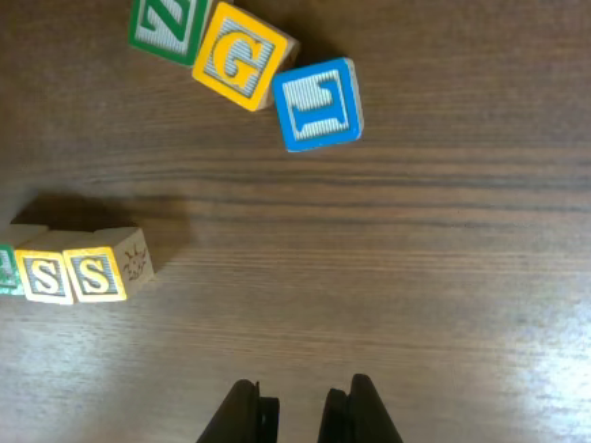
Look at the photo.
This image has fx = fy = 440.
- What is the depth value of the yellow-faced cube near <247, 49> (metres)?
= 0.167
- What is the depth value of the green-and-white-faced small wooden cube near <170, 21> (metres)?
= 0.169
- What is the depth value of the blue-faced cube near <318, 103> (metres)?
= 0.168
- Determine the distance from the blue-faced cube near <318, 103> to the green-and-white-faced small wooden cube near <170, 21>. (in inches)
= 2.6
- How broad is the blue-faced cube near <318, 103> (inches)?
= 1.2
